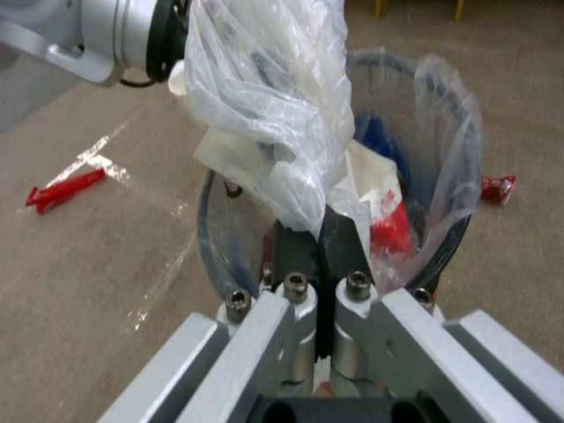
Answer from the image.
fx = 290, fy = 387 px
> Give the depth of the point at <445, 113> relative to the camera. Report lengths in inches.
9.1 in.
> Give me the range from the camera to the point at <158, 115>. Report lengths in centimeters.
111.6 cm.
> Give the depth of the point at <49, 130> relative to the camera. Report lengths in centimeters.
119.2 cm.
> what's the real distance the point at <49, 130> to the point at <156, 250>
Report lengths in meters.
0.865 m.
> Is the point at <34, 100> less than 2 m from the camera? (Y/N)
Y.
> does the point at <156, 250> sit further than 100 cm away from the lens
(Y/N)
N.
